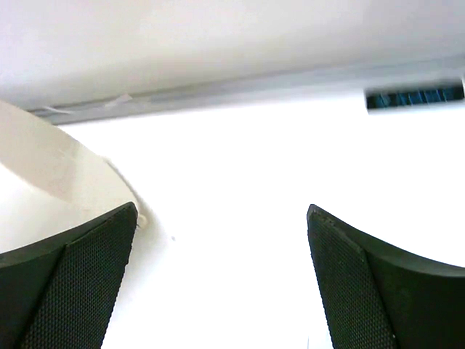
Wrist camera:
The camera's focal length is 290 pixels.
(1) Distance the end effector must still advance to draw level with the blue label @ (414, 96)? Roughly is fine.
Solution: 23 cm
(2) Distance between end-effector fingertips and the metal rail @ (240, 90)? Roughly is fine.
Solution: 34 cm
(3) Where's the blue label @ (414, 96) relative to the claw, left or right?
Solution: Right
